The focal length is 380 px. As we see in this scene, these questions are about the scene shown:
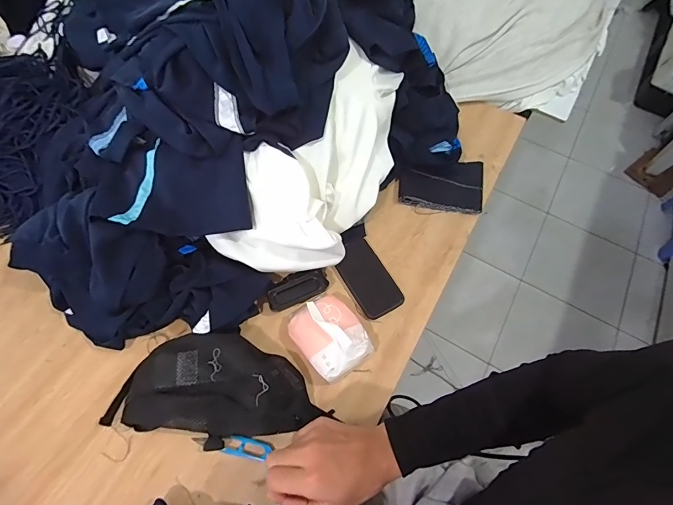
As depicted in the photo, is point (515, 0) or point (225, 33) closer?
point (225, 33)

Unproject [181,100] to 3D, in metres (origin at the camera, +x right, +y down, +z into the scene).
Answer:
(-0.239, -0.234, 0.583)

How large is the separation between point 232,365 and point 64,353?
0.974 feet

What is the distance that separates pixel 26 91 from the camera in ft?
2.446

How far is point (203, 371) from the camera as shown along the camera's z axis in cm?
56.1

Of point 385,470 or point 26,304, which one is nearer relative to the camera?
point 385,470

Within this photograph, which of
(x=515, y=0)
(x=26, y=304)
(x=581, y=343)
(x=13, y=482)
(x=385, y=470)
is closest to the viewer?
(x=385, y=470)

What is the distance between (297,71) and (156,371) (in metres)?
0.497

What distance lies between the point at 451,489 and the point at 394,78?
713mm

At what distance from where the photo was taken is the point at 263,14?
552 millimetres

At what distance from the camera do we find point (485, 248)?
163.8 cm

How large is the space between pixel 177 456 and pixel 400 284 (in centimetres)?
44.8

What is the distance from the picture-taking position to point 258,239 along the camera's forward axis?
24.88 inches

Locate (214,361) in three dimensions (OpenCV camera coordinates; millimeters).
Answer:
(-178, 158, 549)

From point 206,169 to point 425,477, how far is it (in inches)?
22.40

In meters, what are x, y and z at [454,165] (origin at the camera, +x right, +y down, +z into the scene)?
(0.251, -0.185, 0.803)

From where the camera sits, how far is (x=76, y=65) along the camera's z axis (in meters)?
0.839

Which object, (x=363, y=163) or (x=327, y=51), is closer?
(x=327, y=51)

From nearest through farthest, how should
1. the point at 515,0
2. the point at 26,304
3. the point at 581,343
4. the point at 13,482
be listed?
1. the point at 13,482
2. the point at 26,304
3. the point at 515,0
4. the point at 581,343

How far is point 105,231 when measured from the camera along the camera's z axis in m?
0.542

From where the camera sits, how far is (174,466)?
546 millimetres

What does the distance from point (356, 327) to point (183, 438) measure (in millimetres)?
307

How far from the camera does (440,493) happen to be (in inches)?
20.77
